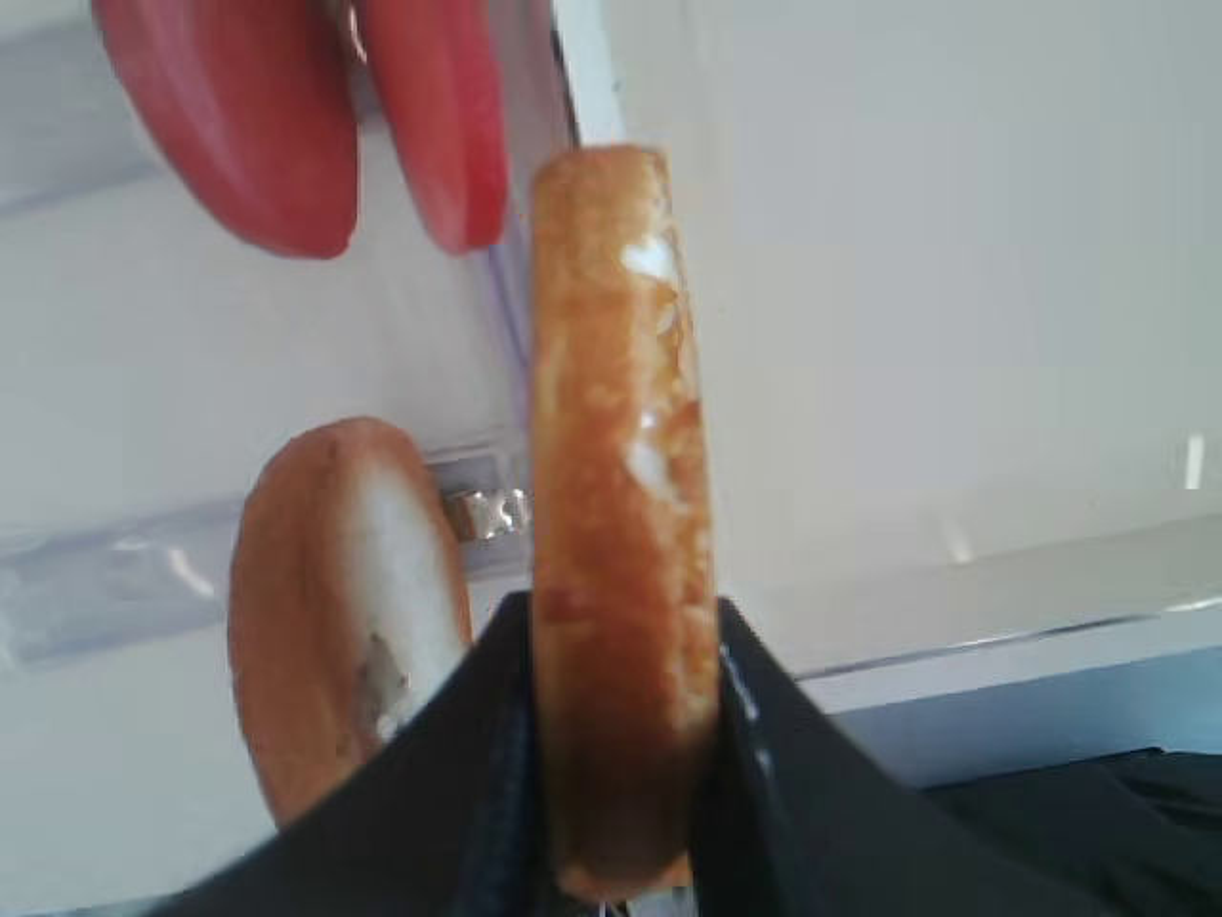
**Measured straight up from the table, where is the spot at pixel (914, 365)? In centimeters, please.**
Around 0.0 cm.

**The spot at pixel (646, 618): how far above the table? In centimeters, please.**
Around 15.2 cm.

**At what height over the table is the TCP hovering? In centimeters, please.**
Around 11.8 cm.

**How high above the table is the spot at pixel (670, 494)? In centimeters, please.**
Around 14.7 cm.

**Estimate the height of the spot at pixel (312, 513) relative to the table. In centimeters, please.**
Around 7.4 cm.

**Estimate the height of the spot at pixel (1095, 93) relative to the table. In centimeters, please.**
Around 0.0 cm.

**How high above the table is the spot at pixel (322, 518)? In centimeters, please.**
Around 7.3 cm.

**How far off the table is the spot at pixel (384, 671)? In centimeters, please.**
Around 7.8 cm.

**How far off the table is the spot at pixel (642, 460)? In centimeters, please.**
Around 14.6 cm.

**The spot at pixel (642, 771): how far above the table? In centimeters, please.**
Around 15.4 cm.

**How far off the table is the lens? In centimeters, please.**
Around 21.7 cm.

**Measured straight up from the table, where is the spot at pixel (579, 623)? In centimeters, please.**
Around 15.1 cm.

